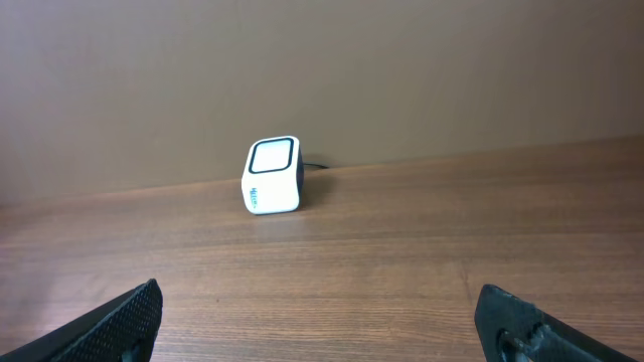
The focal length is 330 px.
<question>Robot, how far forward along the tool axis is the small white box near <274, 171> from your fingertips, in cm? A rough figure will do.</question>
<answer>~40 cm</answer>
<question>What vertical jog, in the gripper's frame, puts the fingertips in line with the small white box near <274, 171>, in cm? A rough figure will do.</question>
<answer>13 cm down</answer>
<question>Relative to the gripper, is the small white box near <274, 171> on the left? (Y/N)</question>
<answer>Y</answer>
